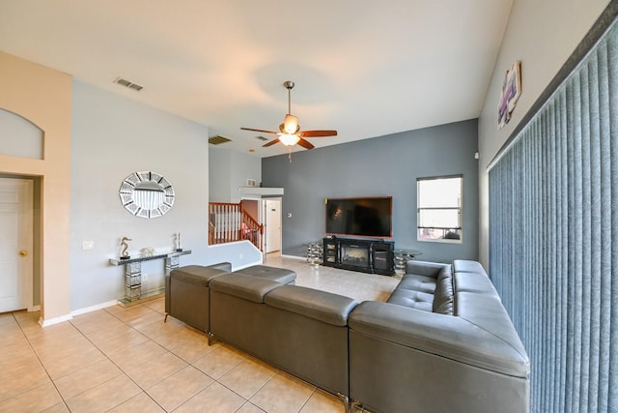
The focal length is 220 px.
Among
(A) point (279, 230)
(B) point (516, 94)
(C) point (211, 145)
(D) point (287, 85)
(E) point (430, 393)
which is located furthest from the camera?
(A) point (279, 230)

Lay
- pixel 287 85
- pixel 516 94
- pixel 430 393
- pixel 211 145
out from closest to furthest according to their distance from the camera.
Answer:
pixel 430 393
pixel 516 94
pixel 287 85
pixel 211 145

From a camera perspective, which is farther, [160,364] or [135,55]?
[135,55]

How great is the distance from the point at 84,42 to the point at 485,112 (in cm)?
592

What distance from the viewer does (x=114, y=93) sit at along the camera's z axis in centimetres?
376

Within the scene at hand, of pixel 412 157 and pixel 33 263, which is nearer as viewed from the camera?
pixel 33 263

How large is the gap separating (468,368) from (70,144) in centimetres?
512

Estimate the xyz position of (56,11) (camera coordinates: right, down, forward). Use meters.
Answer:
(-2.52, -1.94, 2.22)

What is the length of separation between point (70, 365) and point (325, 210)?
218 inches

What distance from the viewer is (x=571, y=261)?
47.5 inches

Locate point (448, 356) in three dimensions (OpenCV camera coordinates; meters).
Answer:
(0.79, 0.85, 1.26)

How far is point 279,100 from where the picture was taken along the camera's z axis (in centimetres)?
400

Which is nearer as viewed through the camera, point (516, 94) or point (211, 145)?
point (516, 94)

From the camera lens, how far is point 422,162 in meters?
5.42

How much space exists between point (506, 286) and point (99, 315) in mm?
5476

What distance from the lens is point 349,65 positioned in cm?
302

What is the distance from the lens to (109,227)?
3723 millimetres

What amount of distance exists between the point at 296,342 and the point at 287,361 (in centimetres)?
22

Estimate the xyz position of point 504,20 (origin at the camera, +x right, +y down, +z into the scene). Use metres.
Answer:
(2.05, -1.94, 2.34)

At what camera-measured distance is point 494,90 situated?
10.2ft

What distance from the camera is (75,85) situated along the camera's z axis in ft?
11.1

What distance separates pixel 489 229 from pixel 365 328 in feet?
10.7

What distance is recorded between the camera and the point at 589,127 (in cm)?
106
